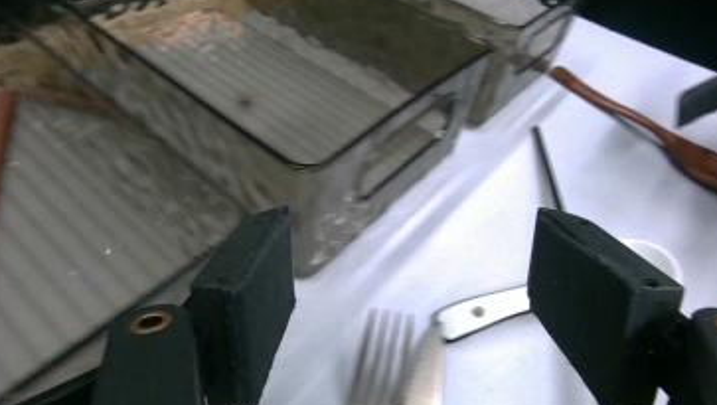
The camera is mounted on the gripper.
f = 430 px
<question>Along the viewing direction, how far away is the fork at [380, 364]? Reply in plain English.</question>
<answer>Roughly 0.190 meters.</answer>
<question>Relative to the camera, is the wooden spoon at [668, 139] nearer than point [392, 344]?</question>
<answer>No.</answer>
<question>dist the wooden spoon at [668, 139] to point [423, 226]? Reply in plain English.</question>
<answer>Somewhere around 0.223 meters.</answer>
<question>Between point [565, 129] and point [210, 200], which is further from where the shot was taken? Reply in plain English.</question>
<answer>Probably point [565, 129].</answer>
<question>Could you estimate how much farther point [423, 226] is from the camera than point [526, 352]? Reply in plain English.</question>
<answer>The gap is 0.045 meters.</answer>
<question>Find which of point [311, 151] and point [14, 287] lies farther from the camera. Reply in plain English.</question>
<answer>Point [311, 151] is deeper.</answer>
